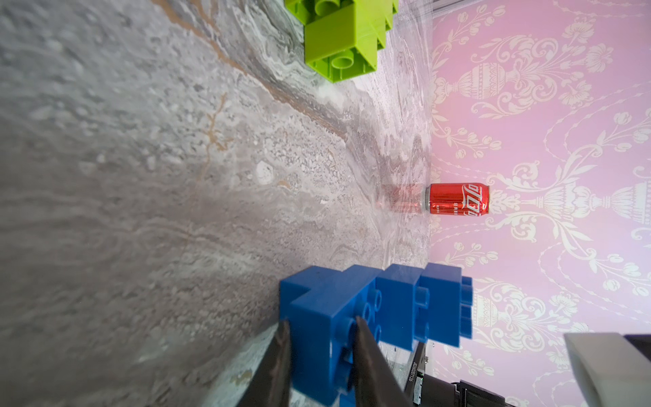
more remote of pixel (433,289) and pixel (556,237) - pixel (556,237)
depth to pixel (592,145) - 48.3 cm
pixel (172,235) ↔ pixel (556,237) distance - 74.1 cm
